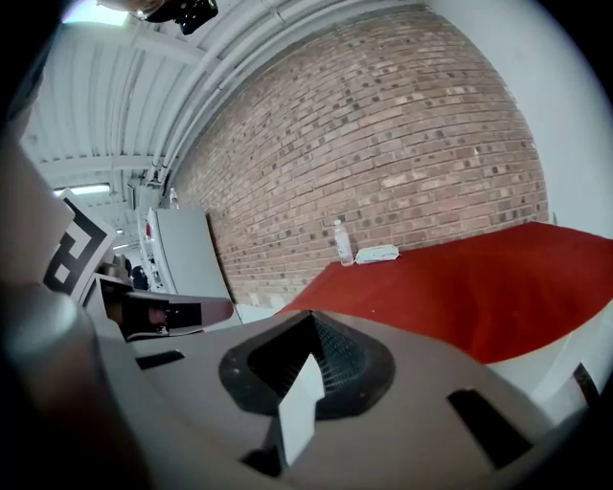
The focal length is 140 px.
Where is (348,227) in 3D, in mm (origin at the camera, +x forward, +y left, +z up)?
(776, -217, 87)

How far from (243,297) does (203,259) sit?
0.578 meters

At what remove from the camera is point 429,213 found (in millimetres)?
569

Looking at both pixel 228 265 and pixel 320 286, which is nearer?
pixel 320 286

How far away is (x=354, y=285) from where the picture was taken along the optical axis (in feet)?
1.503

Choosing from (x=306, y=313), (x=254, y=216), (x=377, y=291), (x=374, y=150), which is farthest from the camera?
(x=254, y=216)

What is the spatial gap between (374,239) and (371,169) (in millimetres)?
360

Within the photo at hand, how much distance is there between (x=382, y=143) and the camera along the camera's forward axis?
59.4cm

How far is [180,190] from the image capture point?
1.851 m

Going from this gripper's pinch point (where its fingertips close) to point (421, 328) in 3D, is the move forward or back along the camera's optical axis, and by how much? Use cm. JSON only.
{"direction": "forward", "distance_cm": 9.1}

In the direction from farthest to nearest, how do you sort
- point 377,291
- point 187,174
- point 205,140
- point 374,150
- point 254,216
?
point 187,174
point 205,140
point 254,216
point 374,150
point 377,291

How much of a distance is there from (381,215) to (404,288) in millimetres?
442

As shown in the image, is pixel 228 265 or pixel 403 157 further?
pixel 228 265

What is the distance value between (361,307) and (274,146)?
1056mm

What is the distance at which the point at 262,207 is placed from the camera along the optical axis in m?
1.031

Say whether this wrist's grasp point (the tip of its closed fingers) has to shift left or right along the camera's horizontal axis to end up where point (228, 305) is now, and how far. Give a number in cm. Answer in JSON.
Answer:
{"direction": "left", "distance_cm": 6.5}

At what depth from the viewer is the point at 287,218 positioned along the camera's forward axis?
37.32 inches

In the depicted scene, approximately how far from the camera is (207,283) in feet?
4.219

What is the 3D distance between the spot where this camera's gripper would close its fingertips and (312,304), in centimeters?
33.2

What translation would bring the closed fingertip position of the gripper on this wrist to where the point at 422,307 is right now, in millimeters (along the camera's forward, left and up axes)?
(139, -249, -84)

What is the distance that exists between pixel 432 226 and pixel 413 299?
500mm

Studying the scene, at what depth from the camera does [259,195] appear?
3.371 feet

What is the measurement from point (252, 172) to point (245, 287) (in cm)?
108.2

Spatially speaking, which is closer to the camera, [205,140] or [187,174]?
[205,140]

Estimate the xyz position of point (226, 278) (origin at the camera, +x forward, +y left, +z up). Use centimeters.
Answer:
(153.1, 95.1, -40.7)

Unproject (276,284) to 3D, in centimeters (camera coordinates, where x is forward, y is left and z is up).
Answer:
(114.0, 26.1, -33.9)

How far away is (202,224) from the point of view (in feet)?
4.359
